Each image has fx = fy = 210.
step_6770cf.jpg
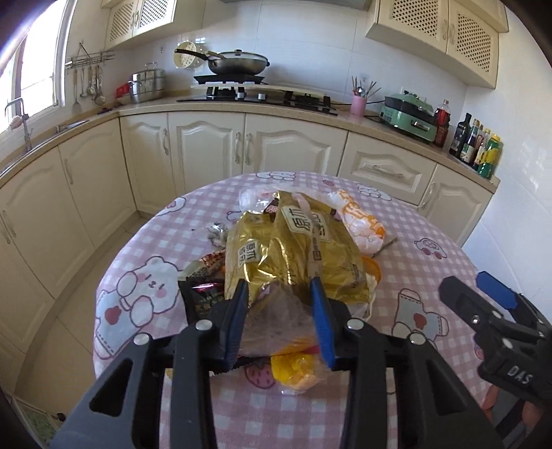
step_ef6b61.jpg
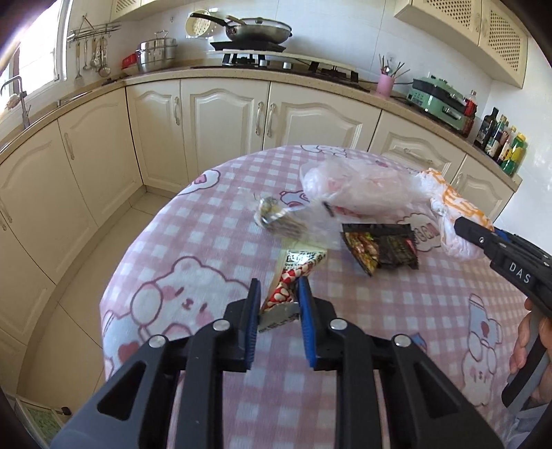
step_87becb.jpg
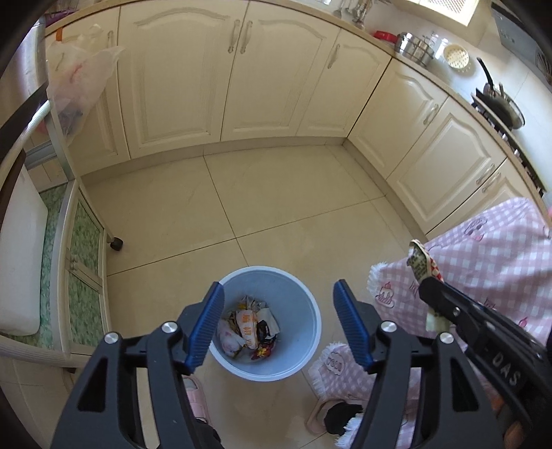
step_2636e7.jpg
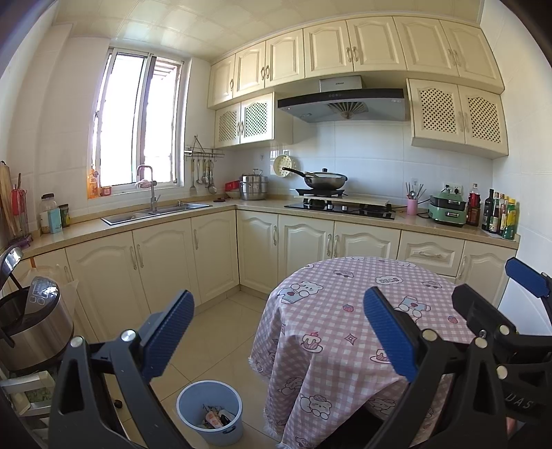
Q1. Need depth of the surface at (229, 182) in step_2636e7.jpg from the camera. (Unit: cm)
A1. ~216.1 centimetres.

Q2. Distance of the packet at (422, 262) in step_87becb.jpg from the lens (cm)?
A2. ~12.6 centimetres.

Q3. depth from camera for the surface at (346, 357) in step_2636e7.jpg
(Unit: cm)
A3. ~30.9 centimetres.

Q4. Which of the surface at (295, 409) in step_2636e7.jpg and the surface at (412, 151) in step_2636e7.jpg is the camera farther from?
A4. The surface at (412, 151) in step_2636e7.jpg.

